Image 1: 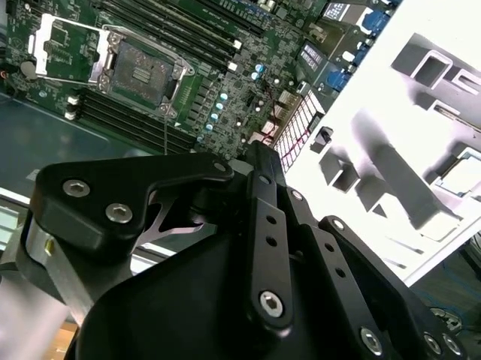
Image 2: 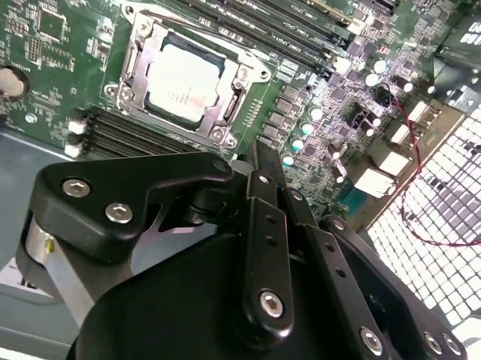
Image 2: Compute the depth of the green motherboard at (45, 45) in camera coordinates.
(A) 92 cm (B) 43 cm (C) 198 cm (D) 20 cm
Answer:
D
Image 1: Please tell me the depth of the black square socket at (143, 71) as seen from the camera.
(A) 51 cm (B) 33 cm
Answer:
B
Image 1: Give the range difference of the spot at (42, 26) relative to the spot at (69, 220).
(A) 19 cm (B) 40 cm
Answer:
A
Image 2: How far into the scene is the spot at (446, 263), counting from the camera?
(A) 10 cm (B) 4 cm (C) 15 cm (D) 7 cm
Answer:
C
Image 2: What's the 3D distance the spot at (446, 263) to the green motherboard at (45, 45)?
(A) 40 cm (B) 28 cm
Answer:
B
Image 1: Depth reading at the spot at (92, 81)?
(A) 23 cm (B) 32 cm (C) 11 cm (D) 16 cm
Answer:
B
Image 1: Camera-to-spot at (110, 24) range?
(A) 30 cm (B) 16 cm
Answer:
A
